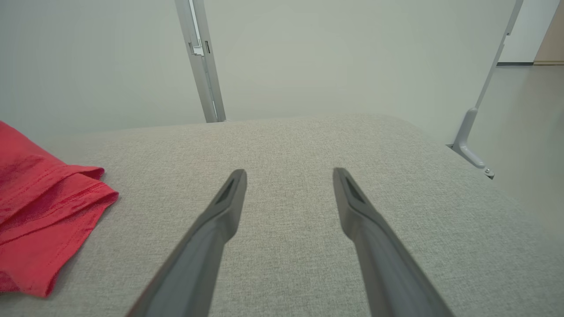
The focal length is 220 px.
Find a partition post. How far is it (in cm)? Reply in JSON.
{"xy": [200, 62], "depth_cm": 68.5}
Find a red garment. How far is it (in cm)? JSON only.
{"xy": [40, 207], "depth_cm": 23.1}
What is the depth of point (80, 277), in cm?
18.6
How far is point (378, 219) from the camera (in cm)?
7.4
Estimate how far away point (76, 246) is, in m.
0.20
